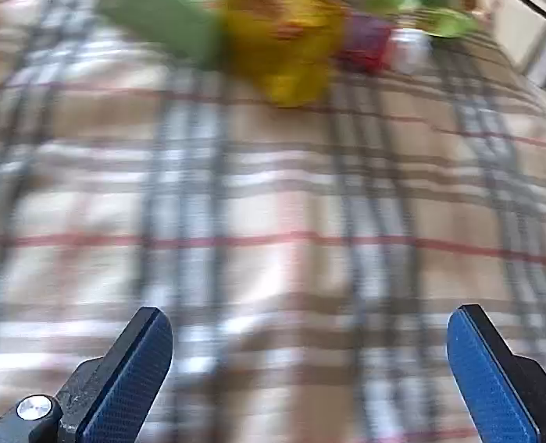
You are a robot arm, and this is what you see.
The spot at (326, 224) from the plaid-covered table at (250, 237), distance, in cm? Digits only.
3.1
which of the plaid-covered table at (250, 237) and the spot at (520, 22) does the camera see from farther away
spot at (520, 22)
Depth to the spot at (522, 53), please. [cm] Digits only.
102.0
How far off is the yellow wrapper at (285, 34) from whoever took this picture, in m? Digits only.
0.197
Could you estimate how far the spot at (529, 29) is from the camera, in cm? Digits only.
97.2
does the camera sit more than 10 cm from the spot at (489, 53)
yes
